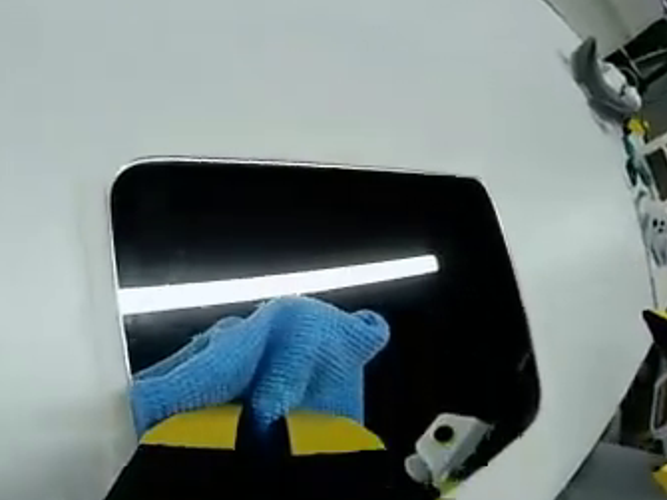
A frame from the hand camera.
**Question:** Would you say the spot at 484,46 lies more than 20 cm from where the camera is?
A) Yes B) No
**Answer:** A) Yes

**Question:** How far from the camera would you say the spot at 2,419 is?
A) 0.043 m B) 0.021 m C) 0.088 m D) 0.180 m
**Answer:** C) 0.088 m

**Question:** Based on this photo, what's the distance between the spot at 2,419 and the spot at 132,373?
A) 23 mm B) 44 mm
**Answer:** B) 44 mm

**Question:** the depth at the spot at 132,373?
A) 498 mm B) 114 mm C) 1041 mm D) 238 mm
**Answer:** B) 114 mm

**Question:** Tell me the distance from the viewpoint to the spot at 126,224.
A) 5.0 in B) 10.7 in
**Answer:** A) 5.0 in

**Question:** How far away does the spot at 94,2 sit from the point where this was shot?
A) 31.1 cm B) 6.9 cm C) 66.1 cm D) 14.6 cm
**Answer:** D) 14.6 cm

